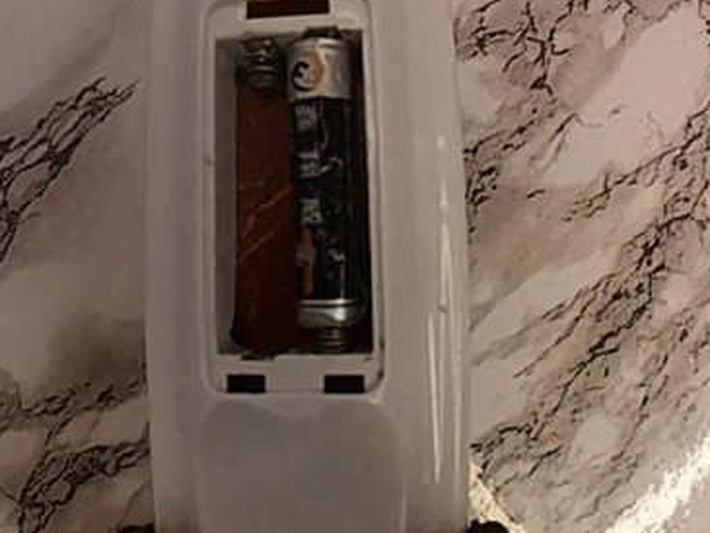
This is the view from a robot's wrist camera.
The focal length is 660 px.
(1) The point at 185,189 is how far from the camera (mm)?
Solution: Depth: 90 millimeters.
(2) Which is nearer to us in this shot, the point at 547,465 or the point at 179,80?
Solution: I'd say the point at 179,80.
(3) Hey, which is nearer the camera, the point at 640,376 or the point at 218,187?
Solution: Closer: the point at 218,187
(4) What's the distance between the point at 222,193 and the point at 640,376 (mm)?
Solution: My estimate is 115 millimeters.
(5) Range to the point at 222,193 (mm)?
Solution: Depth: 92 millimeters.
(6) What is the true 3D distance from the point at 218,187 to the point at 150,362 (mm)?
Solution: The distance is about 28 millimeters.
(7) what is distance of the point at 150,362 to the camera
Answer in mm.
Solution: Estimated at 93 millimeters.
